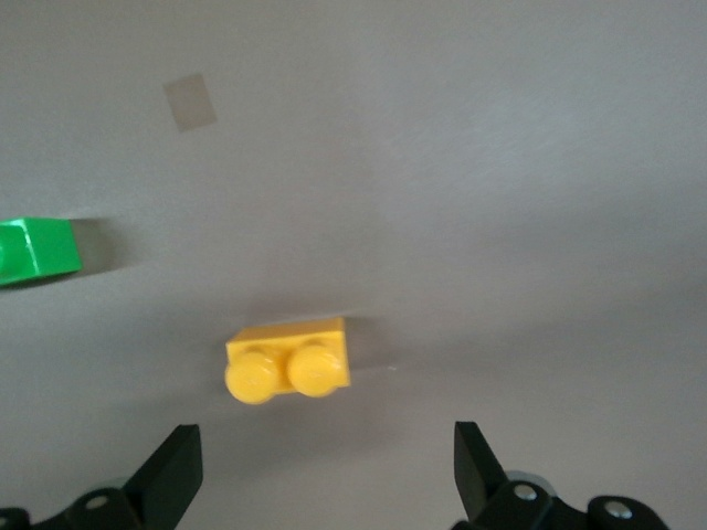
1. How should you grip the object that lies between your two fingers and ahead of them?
Close your fingers evenly on opposite sides of the yellow block so it doesn't slip or twist.
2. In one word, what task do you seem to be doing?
Grasping
3. distance pixel (x=550, y=416) and the yellow block at (x=291, y=360)
Answer in a sentence.
The 3D distance between pixel (x=550, y=416) and the yellow block at (x=291, y=360) comes to 17.7 centimeters.
4. Depth to pixel (x=87, y=193), please. Answer in a sentence.
Pixel (x=87, y=193) sits 25.1 centimeters from the camera.
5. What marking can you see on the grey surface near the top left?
A small tan four-sided patch
6. Does pixel (x=383, y=246) or the yellow block at (x=291, y=360) sit farther from the camera? Answer in a sentence.
Of pixel (x=383, y=246) and the yellow block at (x=291, y=360), the one farther from the camera is pixel (x=383, y=246).
